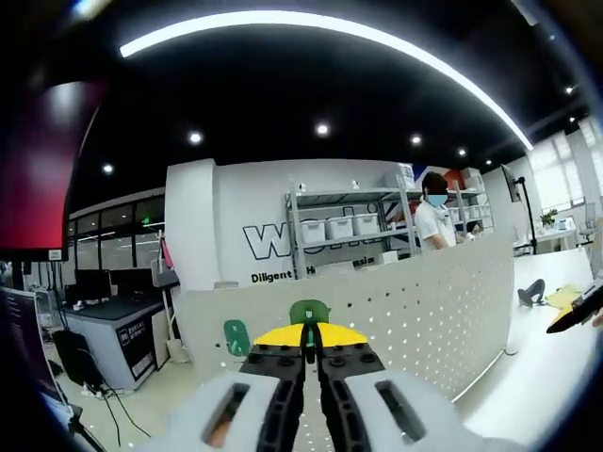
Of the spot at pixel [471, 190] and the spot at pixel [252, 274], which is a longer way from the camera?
Out of the spot at pixel [471, 190] and the spot at pixel [252, 274], the one further from the camera is the spot at pixel [471, 190].
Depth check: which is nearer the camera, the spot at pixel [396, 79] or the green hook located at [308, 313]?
Of the spot at pixel [396, 79] and the green hook located at [308, 313], the camera is closer to the green hook located at [308, 313].
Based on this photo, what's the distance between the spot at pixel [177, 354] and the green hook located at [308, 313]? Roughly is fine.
distance from the spot at pixel [177, 354] to the green hook located at [308, 313] is roughly 2.6 metres
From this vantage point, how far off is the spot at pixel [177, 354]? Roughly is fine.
The camera is separated from the spot at pixel [177, 354] by 1.7 metres.
